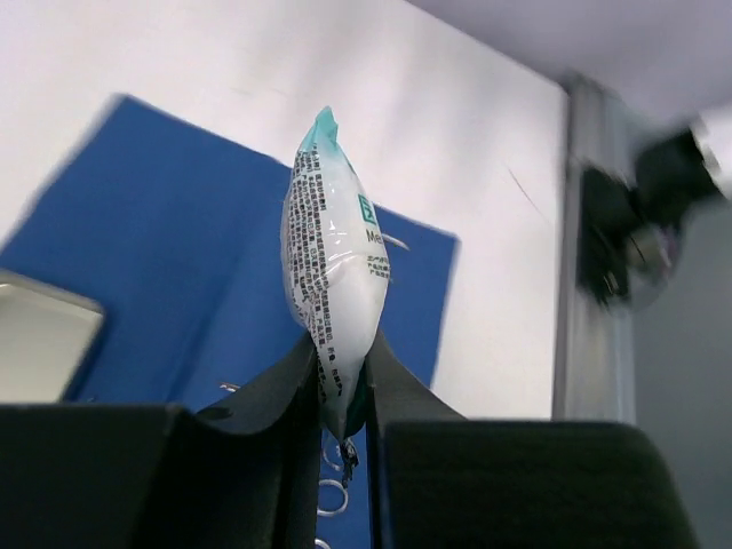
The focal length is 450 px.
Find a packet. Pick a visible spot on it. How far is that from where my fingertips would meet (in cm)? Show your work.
Where the fingertips would meet: at (346, 330), depth ≈ 14.9 cm
Packet: at (334, 286), depth ≈ 12.0 cm
Forward = object depth − fingertip depth = 12.0 − 14.9 = -2.9 cm
Right of the fingertips ≈ -0.2 cm
Down from the fingertips ≈ -1.5 cm
Straight-line distance = √(forward² + right² + down²) = √((-2.9)² + (-0.2)² + (-1.5)²) = 3.3 cm
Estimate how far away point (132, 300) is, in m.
0.35
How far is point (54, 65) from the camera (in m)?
0.40
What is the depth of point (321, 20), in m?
0.55
